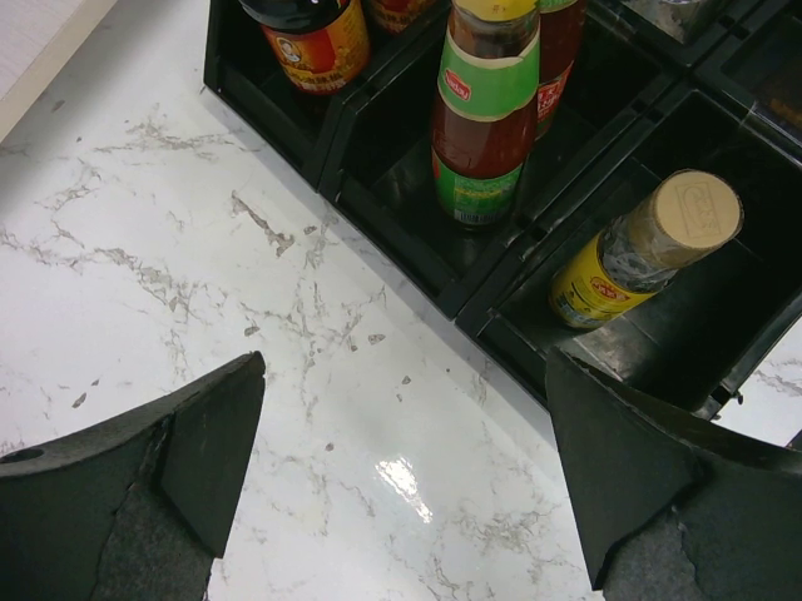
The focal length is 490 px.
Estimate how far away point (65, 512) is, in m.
0.064
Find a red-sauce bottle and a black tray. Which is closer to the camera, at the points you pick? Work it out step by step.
Red-sauce bottle: at (564, 30), depth ~ 22.8 cm
Black tray: at (692, 343), depth ~ 29.6 cm
Depths: 22.8 < 29.6
Closer to the camera: red-sauce bottle
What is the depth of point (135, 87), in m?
0.380
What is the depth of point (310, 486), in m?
0.307
